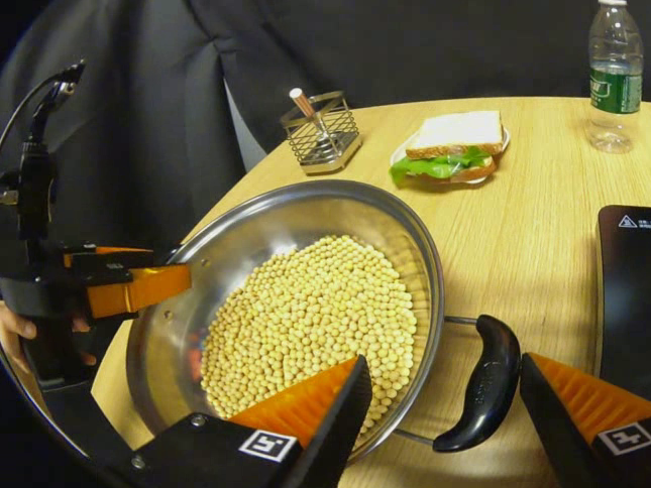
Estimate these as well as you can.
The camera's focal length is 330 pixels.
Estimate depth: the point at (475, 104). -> 47.2 centimetres
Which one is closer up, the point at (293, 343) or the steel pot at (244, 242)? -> The point at (293, 343)
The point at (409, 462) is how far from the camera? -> 15.6 centimetres
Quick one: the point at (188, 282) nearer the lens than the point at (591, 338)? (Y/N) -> N
